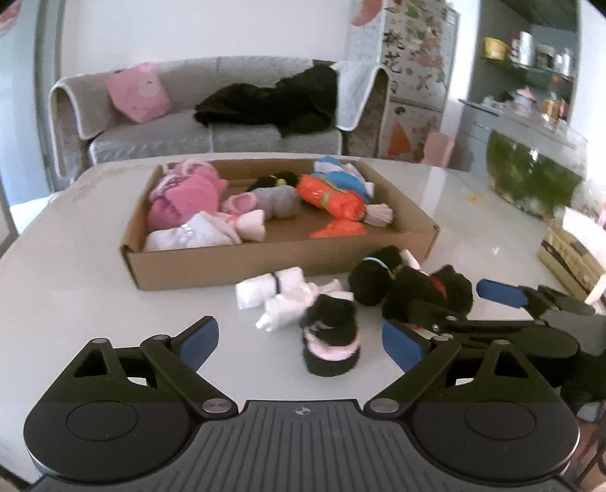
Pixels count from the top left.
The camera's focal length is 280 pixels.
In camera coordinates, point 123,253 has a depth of 8.3 in.
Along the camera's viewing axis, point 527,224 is 18.9 in out.
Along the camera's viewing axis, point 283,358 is 8.1 in out.
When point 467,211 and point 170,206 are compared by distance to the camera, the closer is point 170,206.
